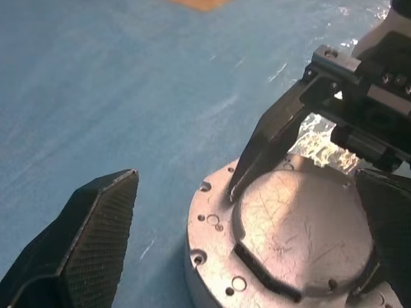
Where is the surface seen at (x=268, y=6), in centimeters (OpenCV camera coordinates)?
(8.2, -19.1, 41.1)

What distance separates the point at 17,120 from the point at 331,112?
0.20 metres

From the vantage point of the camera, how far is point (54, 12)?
331mm

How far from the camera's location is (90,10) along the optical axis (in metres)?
0.34

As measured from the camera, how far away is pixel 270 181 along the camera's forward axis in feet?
0.46

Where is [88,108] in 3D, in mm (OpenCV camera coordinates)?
(-83, -32, 231)

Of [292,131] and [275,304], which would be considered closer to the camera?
[275,304]

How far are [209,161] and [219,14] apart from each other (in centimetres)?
23.8

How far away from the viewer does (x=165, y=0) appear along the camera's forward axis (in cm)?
38.7

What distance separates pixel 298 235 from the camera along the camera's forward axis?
4.83 inches

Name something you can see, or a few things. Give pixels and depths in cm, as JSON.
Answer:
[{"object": "lid", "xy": [300, 227], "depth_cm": 12.6}]

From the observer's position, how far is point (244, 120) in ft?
0.79

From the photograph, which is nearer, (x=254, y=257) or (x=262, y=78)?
(x=254, y=257)

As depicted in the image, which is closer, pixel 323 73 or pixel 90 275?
pixel 90 275

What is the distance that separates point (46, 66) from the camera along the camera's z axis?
262 mm

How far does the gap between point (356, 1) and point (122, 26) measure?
35.2 cm

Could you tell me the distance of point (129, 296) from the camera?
145mm

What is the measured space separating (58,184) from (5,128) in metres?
0.06
